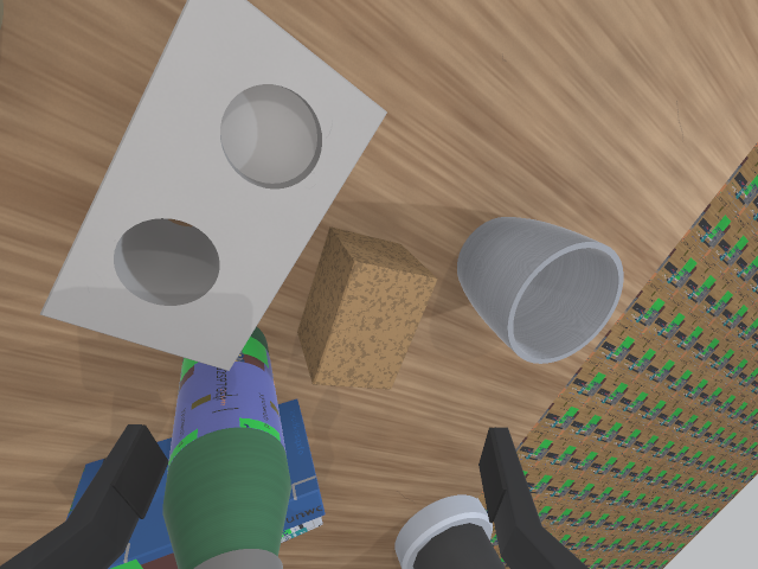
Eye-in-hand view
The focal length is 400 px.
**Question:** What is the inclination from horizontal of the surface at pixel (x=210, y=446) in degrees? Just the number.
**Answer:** 90

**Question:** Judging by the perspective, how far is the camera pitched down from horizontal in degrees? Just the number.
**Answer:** 57

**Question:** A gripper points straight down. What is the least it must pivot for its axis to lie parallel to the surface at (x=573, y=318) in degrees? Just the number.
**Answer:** 1

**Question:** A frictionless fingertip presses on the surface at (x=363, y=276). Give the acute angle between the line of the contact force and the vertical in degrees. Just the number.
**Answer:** 0

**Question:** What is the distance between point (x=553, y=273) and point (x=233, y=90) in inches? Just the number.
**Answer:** 8.2

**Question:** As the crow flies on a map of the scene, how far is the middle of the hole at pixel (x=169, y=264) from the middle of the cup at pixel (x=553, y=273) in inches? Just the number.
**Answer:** 7.0

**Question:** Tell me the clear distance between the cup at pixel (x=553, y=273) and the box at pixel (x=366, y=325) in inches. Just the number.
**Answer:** 1.3

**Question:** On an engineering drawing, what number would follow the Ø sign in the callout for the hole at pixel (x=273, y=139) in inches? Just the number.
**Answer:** 1.1

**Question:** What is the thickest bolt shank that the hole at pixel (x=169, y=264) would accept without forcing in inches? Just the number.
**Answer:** 1.1

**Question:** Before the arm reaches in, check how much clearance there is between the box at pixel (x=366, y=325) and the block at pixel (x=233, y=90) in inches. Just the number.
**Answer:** 1.2

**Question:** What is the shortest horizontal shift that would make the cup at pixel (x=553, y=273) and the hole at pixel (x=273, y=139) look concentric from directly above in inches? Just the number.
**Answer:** 6.3

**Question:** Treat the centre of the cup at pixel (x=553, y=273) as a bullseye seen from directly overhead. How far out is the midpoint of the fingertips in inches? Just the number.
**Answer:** 5.3

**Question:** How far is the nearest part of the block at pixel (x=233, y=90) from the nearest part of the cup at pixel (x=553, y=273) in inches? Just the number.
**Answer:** 4.0

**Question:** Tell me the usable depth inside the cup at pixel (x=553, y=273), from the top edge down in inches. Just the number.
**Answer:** 2.4

